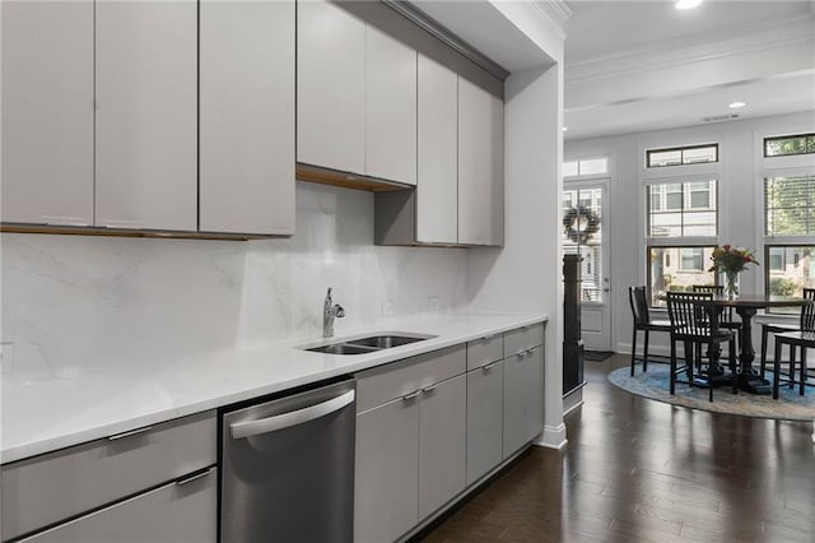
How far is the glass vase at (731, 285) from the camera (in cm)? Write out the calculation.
Edge pixels: (731, 271), (731, 299)
Real size ≈ 29.7 cm
Size in pixels = 299 - 271 = 28 px
Focal length ≈ 540 px
Distance from the camera = focal length · real size / size in pixels = 540 · 29.7 / 28 = 572.8 cm
